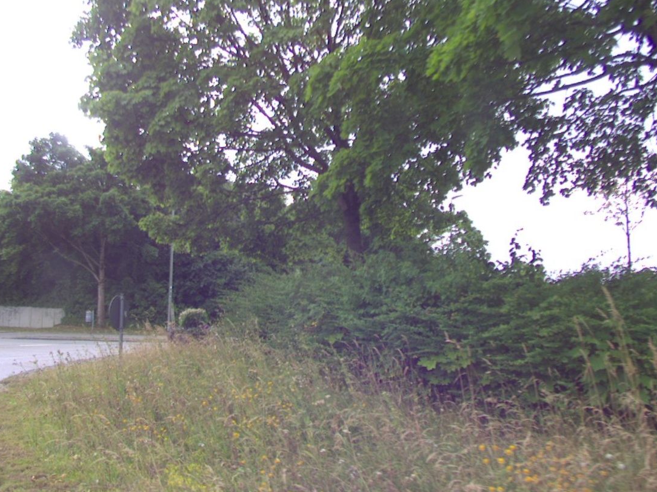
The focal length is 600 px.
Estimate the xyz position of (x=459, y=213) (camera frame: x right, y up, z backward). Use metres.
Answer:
(2.93, 0.70, -14.47)

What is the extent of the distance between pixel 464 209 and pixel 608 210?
324 cm

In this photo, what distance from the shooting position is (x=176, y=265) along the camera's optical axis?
31.5 meters

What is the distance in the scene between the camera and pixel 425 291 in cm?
580

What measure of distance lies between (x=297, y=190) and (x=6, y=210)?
63.0ft

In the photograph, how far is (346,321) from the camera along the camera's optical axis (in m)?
6.12

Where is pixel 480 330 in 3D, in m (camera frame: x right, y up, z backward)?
(1.27, -0.70, -5.39)

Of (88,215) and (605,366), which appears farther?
(88,215)

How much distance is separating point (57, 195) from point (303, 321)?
2267 cm

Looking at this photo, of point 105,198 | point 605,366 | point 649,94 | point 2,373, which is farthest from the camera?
point 105,198

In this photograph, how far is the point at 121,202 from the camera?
26148 mm

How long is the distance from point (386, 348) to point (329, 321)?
909 mm

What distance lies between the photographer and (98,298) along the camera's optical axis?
93.1 feet

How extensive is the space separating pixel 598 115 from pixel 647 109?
3.09ft

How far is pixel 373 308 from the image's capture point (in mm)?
6139

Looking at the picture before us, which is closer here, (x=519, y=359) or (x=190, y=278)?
(x=519, y=359)

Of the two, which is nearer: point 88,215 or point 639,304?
point 639,304

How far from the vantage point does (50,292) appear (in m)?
31.1

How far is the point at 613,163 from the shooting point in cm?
940

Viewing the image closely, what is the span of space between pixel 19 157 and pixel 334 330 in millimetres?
25297

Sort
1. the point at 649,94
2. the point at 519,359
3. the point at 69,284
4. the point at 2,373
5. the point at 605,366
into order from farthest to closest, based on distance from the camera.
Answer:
1. the point at 69,284
2. the point at 2,373
3. the point at 649,94
4. the point at 519,359
5. the point at 605,366

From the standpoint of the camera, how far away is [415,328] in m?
5.71

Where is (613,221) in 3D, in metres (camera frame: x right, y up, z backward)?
(6.35, 0.53, -14.84)
